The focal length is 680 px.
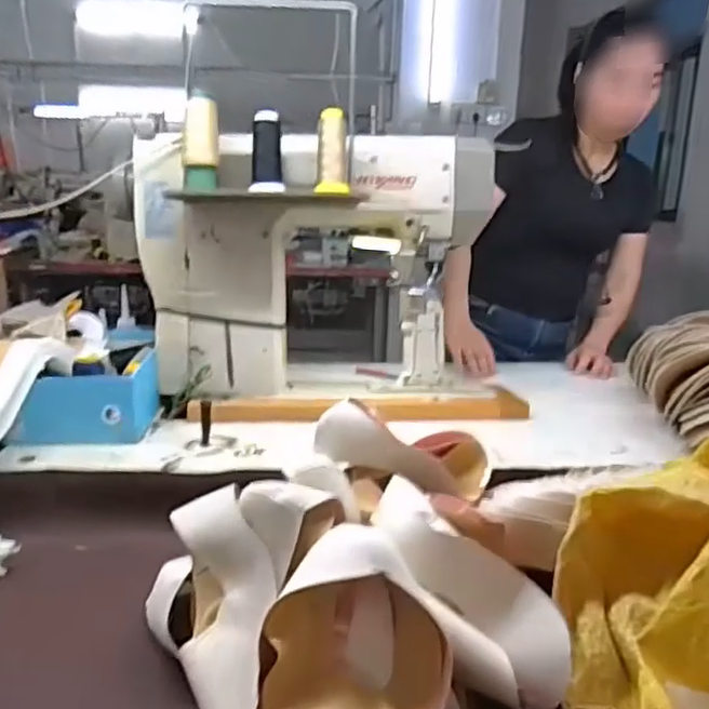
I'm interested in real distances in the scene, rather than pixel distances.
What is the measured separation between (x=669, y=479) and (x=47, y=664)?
683 mm

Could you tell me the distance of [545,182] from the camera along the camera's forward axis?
147.1 cm

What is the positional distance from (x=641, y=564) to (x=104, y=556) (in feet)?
2.06

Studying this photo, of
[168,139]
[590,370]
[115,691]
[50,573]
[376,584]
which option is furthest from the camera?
[590,370]

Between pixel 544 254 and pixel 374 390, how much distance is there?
599mm

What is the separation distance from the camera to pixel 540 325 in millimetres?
1542

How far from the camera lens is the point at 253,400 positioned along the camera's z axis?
1.08 metres

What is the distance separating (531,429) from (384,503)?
412 mm

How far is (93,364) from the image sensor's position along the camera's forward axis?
0.98 metres

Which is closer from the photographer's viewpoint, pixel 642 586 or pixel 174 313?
pixel 642 586

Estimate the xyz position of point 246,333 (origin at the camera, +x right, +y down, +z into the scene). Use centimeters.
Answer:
(-17.8, -3.5, 112.3)

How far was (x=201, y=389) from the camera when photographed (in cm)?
110.4

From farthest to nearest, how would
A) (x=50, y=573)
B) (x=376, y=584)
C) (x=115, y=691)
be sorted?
1. (x=50, y=573)
2. (x=115, y=691)
3. (x=376, y=584)

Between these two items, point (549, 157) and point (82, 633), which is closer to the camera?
point (82, 633)

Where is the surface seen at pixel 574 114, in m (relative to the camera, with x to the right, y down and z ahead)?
(0.469, -0.513, 1.450)

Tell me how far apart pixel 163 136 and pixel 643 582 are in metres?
0.92

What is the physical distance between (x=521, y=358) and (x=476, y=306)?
0.16 m

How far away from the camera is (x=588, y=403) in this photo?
117.5cm

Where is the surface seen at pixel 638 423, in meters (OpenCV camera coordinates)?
(0.451, 0.109, 1.080)

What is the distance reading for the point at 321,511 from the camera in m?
0.62

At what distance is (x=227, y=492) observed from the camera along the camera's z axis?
63.9cm

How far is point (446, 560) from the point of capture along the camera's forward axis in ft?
2.04

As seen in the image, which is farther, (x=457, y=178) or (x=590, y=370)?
(x=590, y=370)
